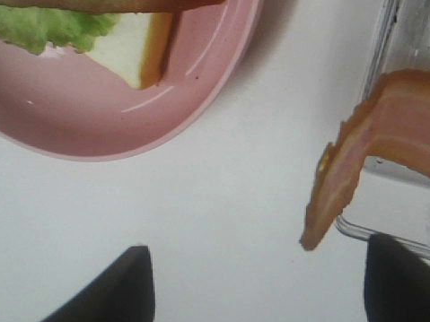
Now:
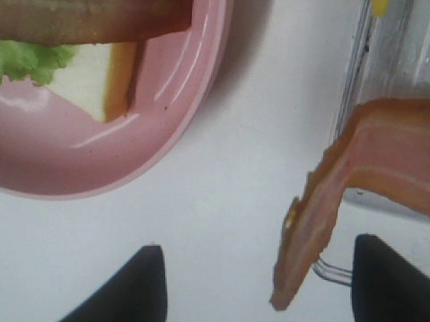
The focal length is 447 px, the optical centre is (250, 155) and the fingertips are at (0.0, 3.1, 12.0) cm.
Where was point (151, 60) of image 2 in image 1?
[185, 32]
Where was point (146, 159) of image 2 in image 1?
[175, 125]
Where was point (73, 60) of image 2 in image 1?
[113, 29]
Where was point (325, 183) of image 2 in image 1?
[354, 136]
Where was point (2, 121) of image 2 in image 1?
[42, 86]
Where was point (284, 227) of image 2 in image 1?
[318, 170]
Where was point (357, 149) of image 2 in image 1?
[381, 116]
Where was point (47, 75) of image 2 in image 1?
[88, 43]
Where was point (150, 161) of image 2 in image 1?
[179, 128]
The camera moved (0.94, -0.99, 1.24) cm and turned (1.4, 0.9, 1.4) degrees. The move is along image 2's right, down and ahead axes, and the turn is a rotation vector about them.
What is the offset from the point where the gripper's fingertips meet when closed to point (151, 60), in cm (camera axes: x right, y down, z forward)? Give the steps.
Match in image 1: (185, 32)
Lens distortion: small
Without the rotation = (185, 32) rotated by (-1.4, -0.9, -1.4) degrees = (175, 45)
Disparity in x = 175 - 151 = 24 px
Pixels from centre = 175 - 250 = -75 px
Depth = (focal length × move right - pixels from centre × move ahead) / disparity = (447 × 0.94 - (-75) × 1.24) / 24 = (420.18 - (-93)) / 24 = 513.18 / 24 = 21.4 cm
Right of the camera = (x - centre x) × depth / focal length = (151 - 250) × 21.4 / 447 = -4.7 cm
Down from the camera = (y - centre y) × depth / focal length = (60 - 155) × 21.4 / 447 = -4.5 cm
From the fingertips = (right, down, depth) - fingertips = (-4.7, -4.5, 21.4) - (0.0, 3.1, 12.0) = (-4.7, -7.6, 9.4) cm
Between the fingers? no
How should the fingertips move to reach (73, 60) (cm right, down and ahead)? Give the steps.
Match in image 1: (113, 29)
Lens distortion: small
Without the rotation = (113, 29) rotated by (-1.4, -0.9, -1.4) degrees = (103, 44)
Disparity in x = 103 - 73 = 30 px
Pixels from centre = 103 - 250 = -147 px
Depth = (focal length × move right - pixels from centre × move ahead) / disparity = (447 × 0.94 - (-147) × 1.24) / 30 = (420.18 - (-182.28)) / 30 = 602.46 / 30 = 20.1 cm
Right of the camera = (x - centre x) × depth / focal length = (73 - 250) × 20.1 / 447 = -8.0 cm
Down from the camera = (y - centre y) × depth / focal length = (60 - 155) × 20.1 / 447 = -4.3 cm
From the fingertips = (right, down, depth) - fingertips = (-8.0, -4.3, 20.1) - (0.0, 3.1, 12.0) = (-8.0, -7.4, 8.1) cm
Between the fingers? no
